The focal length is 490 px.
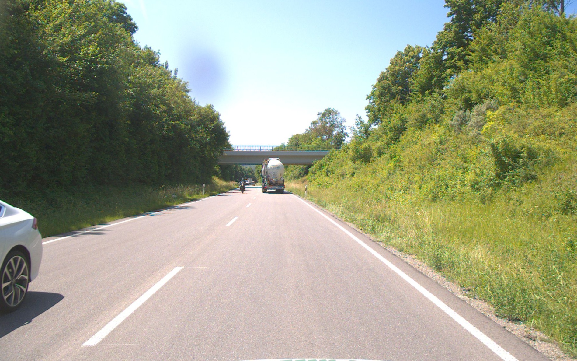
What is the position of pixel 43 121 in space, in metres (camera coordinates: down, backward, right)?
(-2.36, -20.92, -10.38)

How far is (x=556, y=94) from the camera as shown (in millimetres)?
23515

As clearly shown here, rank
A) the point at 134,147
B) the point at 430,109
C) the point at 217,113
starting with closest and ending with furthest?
the point at 134,147 < the point at 430,109 < the point at 217,113

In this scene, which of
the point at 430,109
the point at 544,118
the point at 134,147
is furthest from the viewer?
the point at 430,109

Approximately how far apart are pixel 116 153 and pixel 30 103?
1226 centimetres

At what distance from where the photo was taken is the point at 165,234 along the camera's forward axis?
45.8 feet

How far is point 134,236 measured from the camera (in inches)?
524

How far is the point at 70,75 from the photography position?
23335 mm

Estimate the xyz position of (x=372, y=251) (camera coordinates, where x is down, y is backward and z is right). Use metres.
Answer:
(1.47, -10.64, 1.81)

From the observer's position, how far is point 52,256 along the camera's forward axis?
6.46 metres

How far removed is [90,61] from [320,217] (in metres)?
13.5

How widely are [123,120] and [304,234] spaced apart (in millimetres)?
21577

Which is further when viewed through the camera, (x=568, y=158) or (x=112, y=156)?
(x=112, y=156)

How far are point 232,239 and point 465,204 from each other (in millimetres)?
10498

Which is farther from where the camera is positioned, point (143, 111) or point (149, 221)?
point (143, 111)

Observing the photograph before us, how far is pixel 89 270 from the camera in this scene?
27.3 ft

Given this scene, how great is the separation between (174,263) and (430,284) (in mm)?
4478

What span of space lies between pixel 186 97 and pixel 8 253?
44.6 metres

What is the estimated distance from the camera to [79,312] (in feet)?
18.6

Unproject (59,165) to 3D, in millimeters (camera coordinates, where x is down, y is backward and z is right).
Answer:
(-713, -24245, -11264)

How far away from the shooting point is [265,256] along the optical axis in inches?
386

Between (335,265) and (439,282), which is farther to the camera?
(335,265)

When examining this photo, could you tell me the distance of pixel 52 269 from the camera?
6501 millimetres
